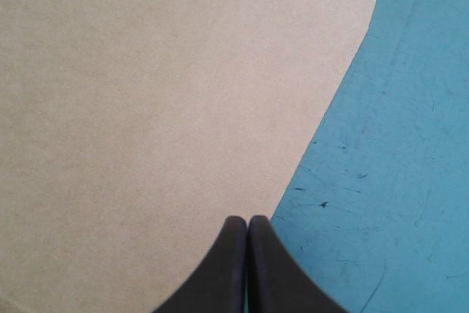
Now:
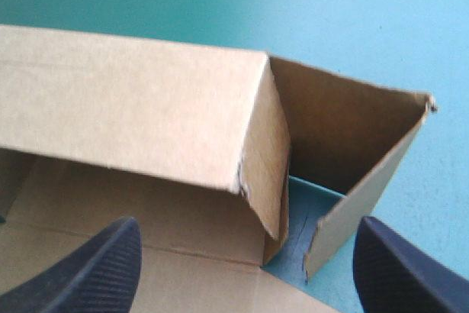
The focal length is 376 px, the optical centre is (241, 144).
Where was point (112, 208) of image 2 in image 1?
out of view
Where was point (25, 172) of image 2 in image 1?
out of view
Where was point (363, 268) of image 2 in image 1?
on the gripper
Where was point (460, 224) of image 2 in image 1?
out of view
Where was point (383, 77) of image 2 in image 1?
out of view
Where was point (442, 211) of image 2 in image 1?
out of view
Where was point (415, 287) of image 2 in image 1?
on the gripper
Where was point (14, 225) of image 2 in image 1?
out of view
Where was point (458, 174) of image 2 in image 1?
out of view
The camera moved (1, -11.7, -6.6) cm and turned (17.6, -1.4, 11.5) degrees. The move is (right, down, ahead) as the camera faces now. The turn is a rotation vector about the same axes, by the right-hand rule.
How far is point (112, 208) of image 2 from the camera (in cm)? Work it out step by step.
In image 1: out of view, so can't triangulate
Depth ≈ 39.5 cm
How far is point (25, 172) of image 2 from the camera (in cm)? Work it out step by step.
In image 1: out of view, so can't triangulate
Depth ≈ 42.0 cm
